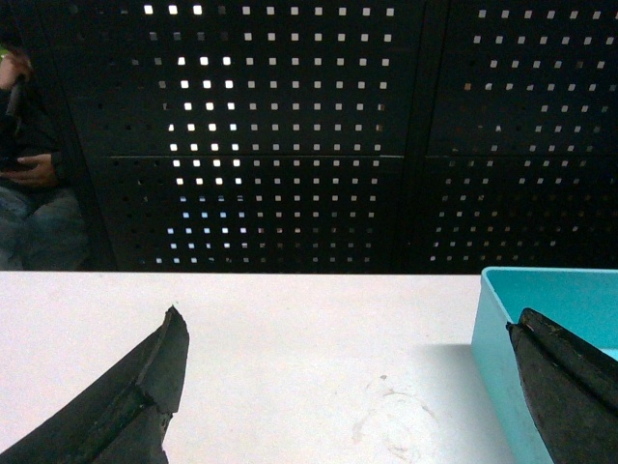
In this image, the depth of the spot at (196, 160) is roughly 71.4 centimetres.
In this image, the depth of the spot at (302, 378) is roughly 40.0 centimetres.
In this image, the depth of the spot at (361, 55) is roughly 63.1 centimetres.
